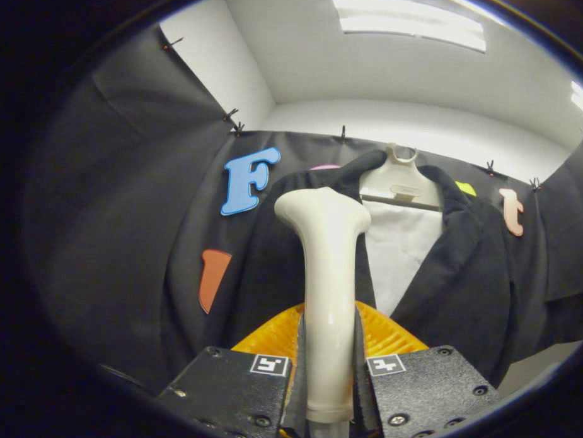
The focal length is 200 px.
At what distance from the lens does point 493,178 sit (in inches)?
24.25

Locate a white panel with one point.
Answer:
(400, 250)

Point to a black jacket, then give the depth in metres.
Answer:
[466, 275], 0.155 metres

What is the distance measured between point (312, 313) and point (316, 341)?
2.0cm

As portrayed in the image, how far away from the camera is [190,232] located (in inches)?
27.28

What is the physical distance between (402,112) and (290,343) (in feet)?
5.70

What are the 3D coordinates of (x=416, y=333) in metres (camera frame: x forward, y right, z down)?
(0.139, 0.115, 0.131)

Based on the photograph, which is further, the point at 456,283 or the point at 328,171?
the point at 328,171

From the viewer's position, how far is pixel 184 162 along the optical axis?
703mm

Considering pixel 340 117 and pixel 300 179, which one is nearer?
pixel 300 179

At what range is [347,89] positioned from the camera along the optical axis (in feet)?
4.59

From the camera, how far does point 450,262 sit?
0.16 metres

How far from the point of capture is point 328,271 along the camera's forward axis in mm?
120

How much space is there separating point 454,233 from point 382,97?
1.80m

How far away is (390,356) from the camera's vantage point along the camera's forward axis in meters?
0.06

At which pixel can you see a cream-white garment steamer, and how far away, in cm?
[328, 288], 11.3 cm

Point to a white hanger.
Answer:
(398, 180)

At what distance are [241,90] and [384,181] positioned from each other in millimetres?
1610

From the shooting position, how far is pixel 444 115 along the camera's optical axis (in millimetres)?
1047

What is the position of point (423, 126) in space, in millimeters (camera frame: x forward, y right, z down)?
(1052, 872, -761)

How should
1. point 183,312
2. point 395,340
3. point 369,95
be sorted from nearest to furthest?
1. point 395,340
2. point 183,312
3. point 369,95
